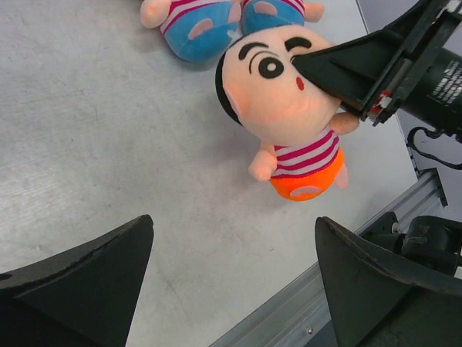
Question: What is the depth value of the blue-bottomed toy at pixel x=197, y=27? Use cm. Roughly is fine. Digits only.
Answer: 32

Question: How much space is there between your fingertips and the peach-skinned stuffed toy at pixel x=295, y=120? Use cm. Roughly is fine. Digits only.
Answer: 15

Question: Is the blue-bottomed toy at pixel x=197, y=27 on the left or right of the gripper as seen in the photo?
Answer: left

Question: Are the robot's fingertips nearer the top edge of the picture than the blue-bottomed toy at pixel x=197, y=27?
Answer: no

